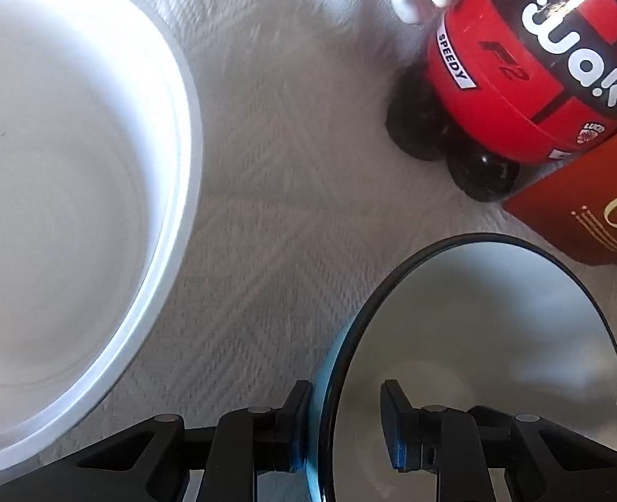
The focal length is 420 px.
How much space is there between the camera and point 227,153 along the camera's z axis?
18.3cm

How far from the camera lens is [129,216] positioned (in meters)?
0.167

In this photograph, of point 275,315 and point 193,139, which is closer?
point 193,139

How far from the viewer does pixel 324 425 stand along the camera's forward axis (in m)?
0.104

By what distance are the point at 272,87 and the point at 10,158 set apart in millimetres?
125

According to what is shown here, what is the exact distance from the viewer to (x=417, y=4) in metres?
0.159

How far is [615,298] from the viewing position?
0.841 ft

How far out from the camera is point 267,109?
0.189 meters

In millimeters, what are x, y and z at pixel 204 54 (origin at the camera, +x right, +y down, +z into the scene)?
(-48, -89, 174)

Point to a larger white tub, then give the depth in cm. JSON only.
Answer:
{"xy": [34, 198], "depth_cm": 15.5}

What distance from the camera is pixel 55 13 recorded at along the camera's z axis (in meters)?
0.103

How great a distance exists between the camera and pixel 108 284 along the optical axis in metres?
0.158

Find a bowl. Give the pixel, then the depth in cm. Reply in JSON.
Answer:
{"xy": [486, 356], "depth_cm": 17.8}

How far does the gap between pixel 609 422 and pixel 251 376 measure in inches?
6.07

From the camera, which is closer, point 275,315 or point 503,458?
point 503,458

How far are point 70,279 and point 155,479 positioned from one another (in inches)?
4.47

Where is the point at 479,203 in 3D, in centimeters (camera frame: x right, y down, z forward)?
(10.0, -2.9, 23.7)

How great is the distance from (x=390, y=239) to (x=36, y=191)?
16.7cm

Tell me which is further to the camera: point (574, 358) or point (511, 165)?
point (511, 165)
